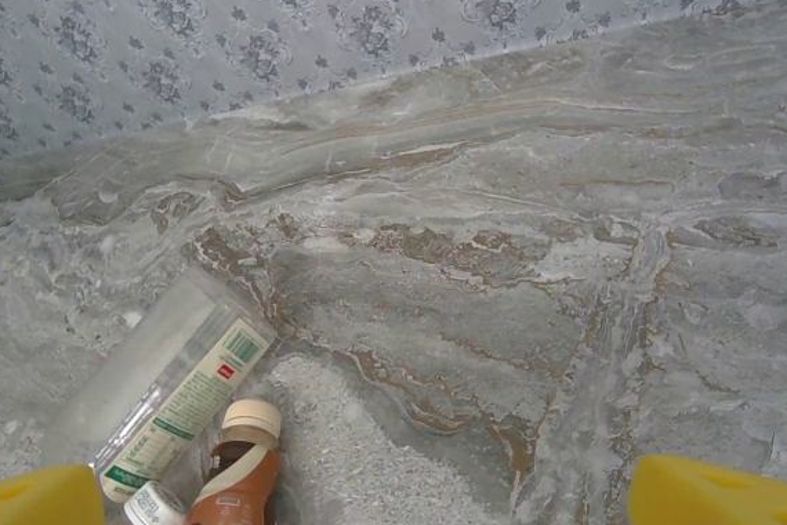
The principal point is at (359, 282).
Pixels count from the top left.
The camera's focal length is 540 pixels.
Give the label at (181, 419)'s location relative to the fingertip point as (x, y, z) in cm; axes follow the camera with x forward, y right, z down.
(21.8, -10.4, 4.4)
